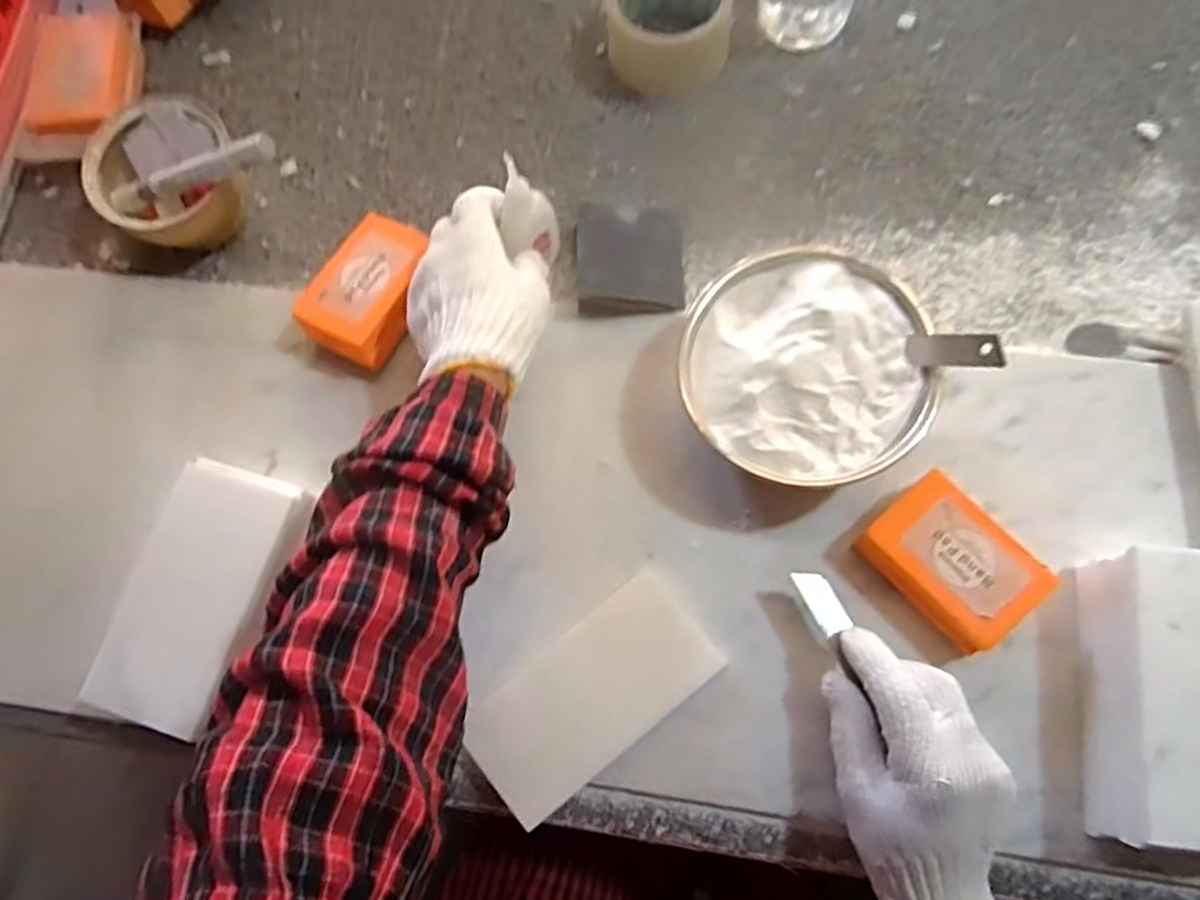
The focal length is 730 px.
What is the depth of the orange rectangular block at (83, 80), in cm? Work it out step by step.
Opposite edges: (29, 78), (142, 77)
Real span: about 8.5 cm
Apparent span = sqrt((142 - 29)^2 + (78 - 77)^2) = 113 px
Distance from the camera = focal length * real span / apparent span = 730 * 8.5 / 113 = 54.9 cm
